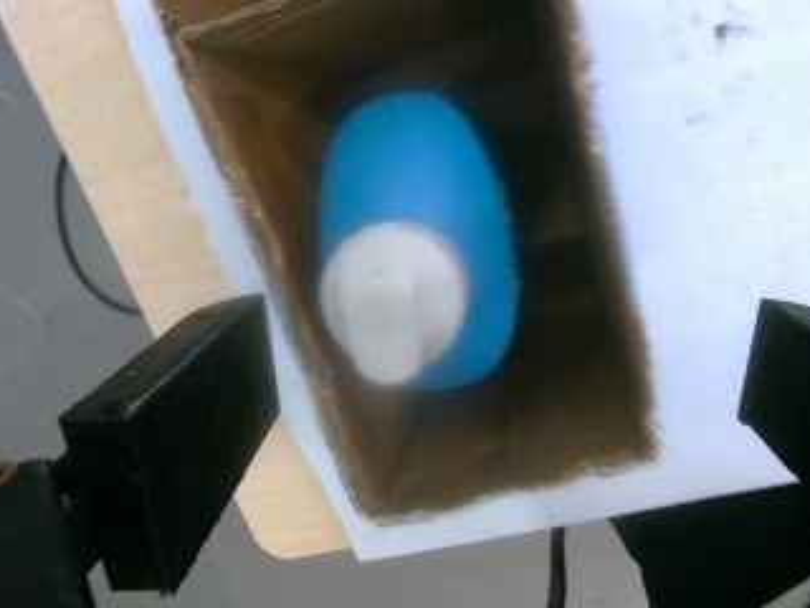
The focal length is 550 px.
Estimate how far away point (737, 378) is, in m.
0.307
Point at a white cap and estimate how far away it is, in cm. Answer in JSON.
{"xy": [396, 282], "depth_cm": 11.4}
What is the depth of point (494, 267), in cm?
14.1
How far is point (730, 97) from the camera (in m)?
0.268
